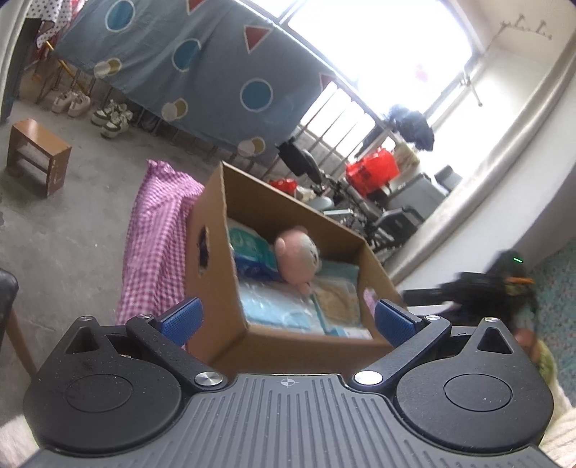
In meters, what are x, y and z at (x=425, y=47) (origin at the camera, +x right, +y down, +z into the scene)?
(1.113, -1.558, 1.592)

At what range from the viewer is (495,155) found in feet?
3.22

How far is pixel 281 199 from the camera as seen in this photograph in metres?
0.45

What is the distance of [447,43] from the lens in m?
1.56

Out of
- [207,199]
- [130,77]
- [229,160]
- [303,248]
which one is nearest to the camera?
[207,199]

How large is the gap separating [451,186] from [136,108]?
2.14m

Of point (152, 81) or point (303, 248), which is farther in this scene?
point (152, 81)

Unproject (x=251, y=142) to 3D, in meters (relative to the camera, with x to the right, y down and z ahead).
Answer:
(-0.248, -0.631, 1.686)

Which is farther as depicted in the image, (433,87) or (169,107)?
(433,87)

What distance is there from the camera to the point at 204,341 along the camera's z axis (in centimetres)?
23.0

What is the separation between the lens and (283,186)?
1.57 metres

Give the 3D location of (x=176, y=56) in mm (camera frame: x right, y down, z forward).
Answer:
(-646, -1040, 1190)

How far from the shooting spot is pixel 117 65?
110.2 centimetres

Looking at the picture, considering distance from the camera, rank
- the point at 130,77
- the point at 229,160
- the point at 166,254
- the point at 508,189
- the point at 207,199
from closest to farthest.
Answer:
1. the point at 166,254
2. the point at 207,199
3. the point at 508,189
4. the point at 130,77
5. the point at 229,160

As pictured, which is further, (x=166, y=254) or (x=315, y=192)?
(x=315, y=192)

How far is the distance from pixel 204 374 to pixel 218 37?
167.4 centimetres

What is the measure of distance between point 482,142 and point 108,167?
228.8 centimetres

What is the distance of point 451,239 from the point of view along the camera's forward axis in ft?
3.60

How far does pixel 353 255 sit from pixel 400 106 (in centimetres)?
137.8

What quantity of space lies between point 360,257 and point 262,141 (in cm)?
135.6

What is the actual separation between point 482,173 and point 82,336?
1418 mm

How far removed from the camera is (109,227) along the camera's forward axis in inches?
32.53

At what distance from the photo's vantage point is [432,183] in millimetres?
1698
